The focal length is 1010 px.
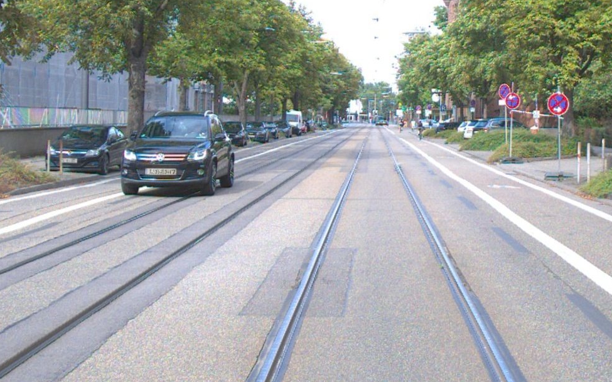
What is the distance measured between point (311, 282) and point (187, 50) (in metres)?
37.3

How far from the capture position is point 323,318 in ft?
26.2

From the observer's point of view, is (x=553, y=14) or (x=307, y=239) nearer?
(x=307, y=239)

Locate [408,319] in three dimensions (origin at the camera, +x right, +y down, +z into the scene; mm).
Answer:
(791, 940, 7831)

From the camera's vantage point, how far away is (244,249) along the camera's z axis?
39.2ft

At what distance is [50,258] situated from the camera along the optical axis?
11.3 metres

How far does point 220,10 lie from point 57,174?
61.1 feet

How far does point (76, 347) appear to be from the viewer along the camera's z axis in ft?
22.8

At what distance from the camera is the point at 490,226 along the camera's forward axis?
49.7 feet

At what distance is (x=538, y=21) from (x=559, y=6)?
2.06 metres

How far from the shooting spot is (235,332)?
7.35 m

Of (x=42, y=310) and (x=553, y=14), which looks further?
(x=553, y=14)

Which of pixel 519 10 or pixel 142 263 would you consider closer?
pixel 142 263

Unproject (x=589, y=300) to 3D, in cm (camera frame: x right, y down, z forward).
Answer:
(247, 92, 878)

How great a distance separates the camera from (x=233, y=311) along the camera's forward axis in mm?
8225

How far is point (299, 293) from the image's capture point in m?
8.96

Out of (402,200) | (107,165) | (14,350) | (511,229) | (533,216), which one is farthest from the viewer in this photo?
(107,165)

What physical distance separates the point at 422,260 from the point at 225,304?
3.26m

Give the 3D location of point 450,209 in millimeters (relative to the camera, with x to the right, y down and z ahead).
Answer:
(2538, 316, 17665)

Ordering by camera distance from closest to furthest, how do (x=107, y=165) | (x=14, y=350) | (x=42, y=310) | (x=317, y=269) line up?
1. (x=14, y=350)
2. (x=42, y=310)
3. (x=317, y=269)
4. (x=107, y=165)

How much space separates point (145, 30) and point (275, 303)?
29835 millimetres

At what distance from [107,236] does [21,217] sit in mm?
3549

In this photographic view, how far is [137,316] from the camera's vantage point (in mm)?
7993
